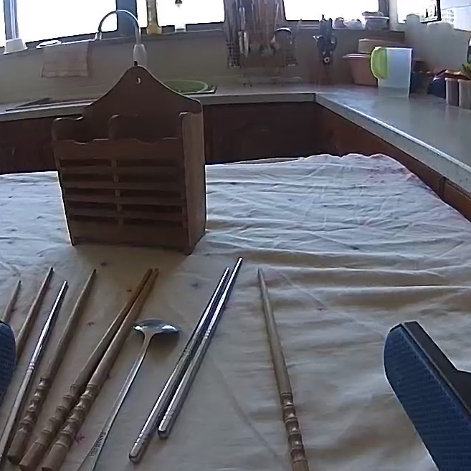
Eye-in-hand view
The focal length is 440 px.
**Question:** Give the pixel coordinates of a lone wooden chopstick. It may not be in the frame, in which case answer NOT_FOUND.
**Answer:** [284, 391]

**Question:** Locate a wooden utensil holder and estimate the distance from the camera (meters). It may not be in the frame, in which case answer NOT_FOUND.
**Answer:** [133, 176], 0.435 meters

